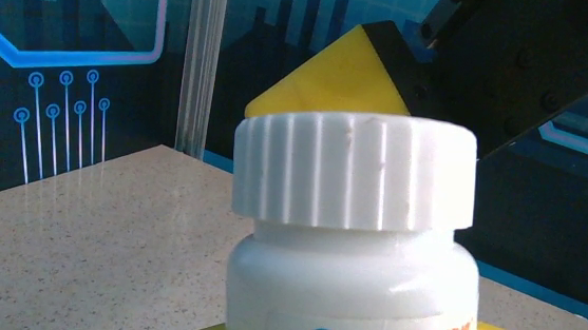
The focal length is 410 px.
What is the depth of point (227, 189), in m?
0.616
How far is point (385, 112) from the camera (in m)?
0.140
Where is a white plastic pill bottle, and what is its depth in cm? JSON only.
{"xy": [353, 287], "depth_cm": 5.3}
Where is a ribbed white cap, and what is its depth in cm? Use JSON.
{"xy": [310, 169], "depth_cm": 5.3}
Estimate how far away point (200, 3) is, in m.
0.635
